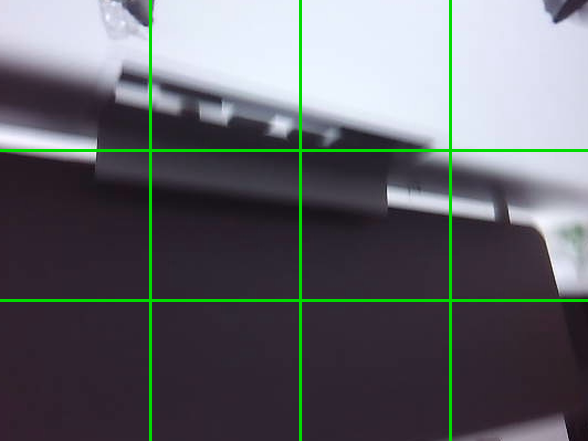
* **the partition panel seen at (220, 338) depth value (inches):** 20
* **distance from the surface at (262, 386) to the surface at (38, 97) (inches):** 13
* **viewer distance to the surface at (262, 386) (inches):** 20
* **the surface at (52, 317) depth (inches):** 17
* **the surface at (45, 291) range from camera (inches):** 17
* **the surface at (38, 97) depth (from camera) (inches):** 17
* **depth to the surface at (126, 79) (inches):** 17
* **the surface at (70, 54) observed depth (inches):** 15
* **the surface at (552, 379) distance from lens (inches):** 30
